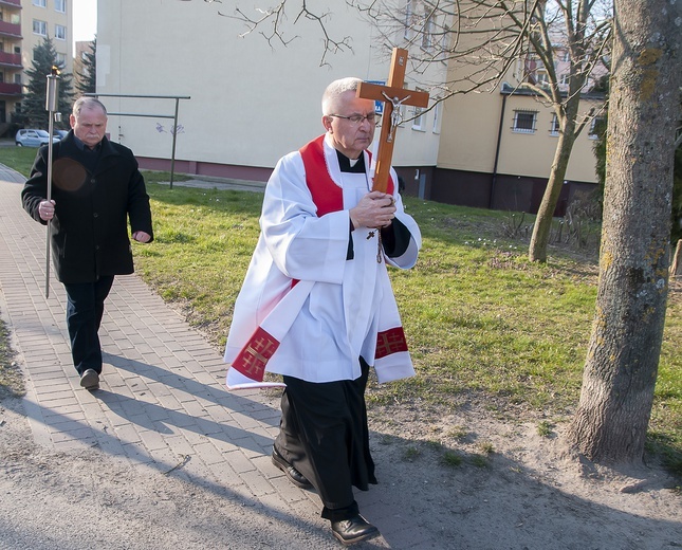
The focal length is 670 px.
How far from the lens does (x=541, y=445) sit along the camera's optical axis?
400 centimetres

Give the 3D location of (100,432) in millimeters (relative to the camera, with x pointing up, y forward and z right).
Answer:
(-941, 4016, -1439)

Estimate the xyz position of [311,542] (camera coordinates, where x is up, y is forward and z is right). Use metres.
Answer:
(-1.23, 3.09, -0.14)

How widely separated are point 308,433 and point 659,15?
261cm

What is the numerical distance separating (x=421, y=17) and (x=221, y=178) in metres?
14.1

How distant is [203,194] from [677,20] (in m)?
13.0

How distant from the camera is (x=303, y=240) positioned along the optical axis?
3.04 metres

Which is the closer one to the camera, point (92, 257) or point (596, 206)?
point (92, 257)

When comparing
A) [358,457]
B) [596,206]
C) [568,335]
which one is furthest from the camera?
[596,206]

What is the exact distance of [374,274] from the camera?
3312mm

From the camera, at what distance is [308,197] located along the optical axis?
318 cm

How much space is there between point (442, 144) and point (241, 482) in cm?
2293

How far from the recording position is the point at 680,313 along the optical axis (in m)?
7.29

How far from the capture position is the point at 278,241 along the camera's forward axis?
10.1 ft

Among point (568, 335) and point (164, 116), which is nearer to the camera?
point (568, 335)

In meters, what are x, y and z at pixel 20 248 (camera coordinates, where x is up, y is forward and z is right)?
(0.37, 9.21, -4.41)

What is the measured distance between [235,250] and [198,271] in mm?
1213

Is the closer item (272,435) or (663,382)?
(272,435)

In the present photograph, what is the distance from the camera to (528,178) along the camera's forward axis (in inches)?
961

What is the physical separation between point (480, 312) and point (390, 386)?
225cm

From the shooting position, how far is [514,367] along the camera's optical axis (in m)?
5.20

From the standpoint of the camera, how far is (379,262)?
3.39 m

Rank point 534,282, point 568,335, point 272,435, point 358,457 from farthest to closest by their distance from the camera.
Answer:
point 534,282 > point 568,335 > point 272,435 > point 358,457
